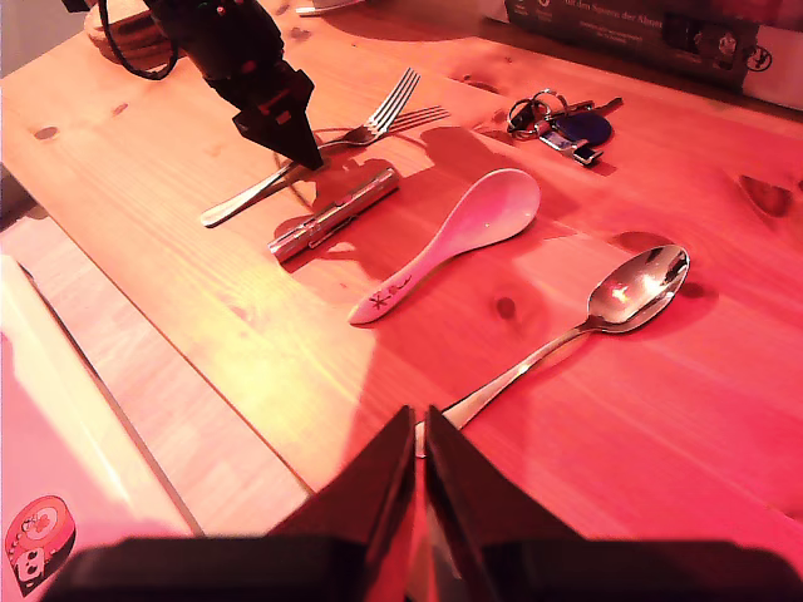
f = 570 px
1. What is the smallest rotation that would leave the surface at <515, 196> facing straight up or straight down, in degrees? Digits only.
76
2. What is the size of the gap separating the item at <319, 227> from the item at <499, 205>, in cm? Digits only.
7.2
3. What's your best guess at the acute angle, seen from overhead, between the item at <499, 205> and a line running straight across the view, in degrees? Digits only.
30
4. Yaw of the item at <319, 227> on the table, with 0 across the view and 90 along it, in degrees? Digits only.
36
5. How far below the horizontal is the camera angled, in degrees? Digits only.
51
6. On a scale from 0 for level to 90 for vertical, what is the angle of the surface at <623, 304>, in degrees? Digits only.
21
